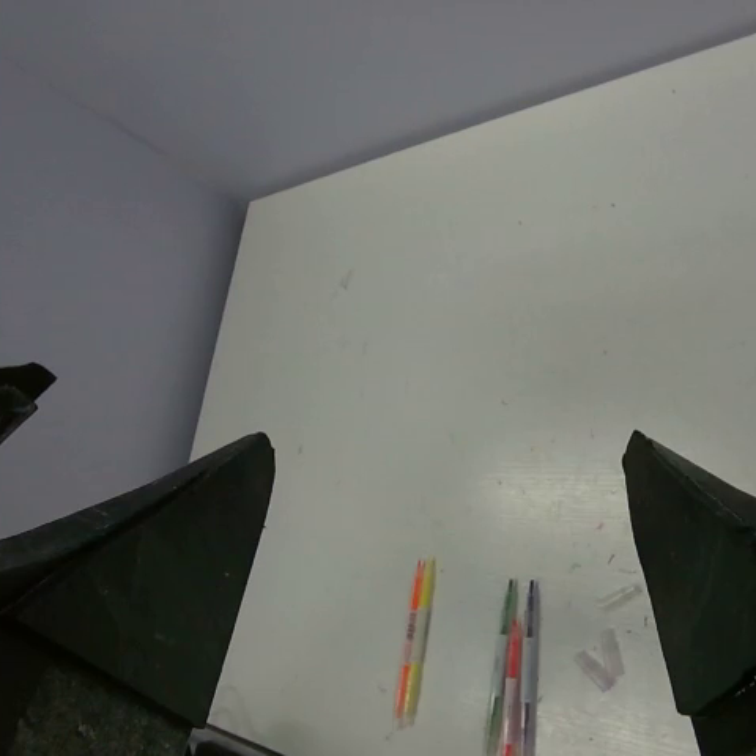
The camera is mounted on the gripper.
Operator: Does the green pen appear on the left or right relative to the tool tip?
Robot: right
Operator: Moving forward 0.6 in along where it's aimed, does the hand stay short of the green pen?
Robot: Yep
